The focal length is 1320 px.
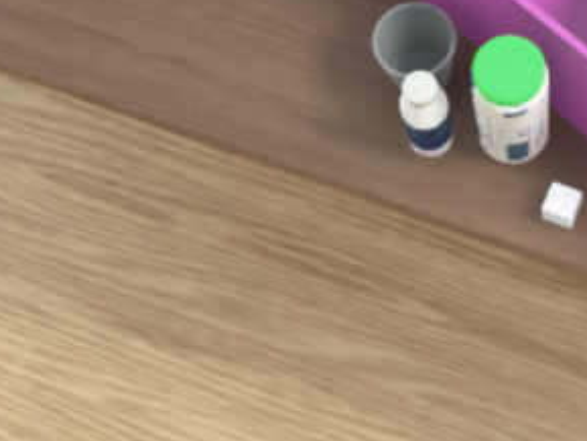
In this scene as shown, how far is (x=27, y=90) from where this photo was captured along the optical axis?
2069mm

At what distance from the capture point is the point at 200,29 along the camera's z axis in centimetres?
133.5

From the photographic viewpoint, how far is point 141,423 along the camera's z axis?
1877 millimetres

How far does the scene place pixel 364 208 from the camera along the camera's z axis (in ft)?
6.278

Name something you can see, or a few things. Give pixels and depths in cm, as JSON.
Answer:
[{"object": "cube", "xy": [561, 204], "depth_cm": 118.2}, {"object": "jar", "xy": [510, 98], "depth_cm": 109.3}, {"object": "cup", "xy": [415, 41], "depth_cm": 126.9}]
